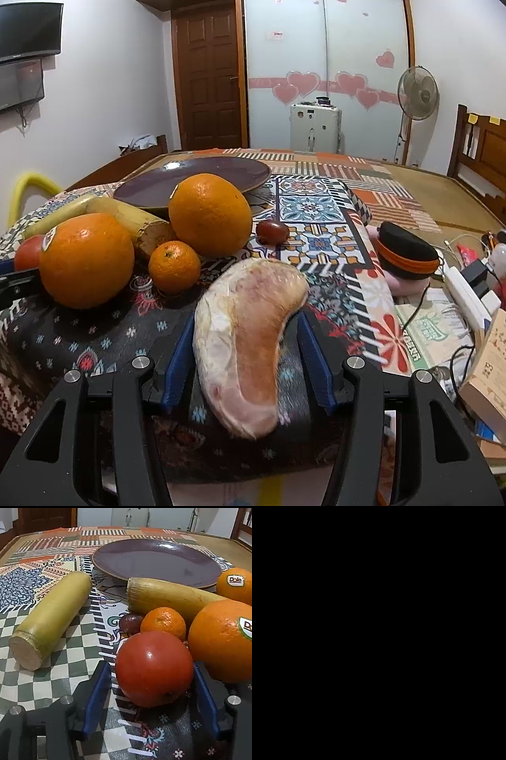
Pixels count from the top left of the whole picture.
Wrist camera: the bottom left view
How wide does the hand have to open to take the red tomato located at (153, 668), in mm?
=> Approximately 45mm.
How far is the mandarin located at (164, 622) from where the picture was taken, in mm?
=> Approximately 138mm.
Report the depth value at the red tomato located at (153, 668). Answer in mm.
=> Approximately 90mm.
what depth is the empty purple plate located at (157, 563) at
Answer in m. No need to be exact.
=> Approximately 0.28m.
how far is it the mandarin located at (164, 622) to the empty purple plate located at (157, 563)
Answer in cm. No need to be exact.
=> Approximately 17cm.
